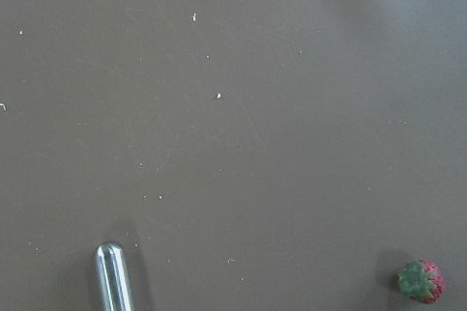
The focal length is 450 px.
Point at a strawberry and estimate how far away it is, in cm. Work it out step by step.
Location: (421, 279)
Opposite edges: (406, 297), (436, 267)
Span in the image = √((436 - 406)² + (297 - 267)²) = 42 px
Physical span ≈ 3.2 cm
Depth = focal length × physical span / span in the image = 450 × 3.2 / 42 = 34.3 cm
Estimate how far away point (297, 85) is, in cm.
38.4
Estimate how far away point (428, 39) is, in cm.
39.6
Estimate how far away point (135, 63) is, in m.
0.380
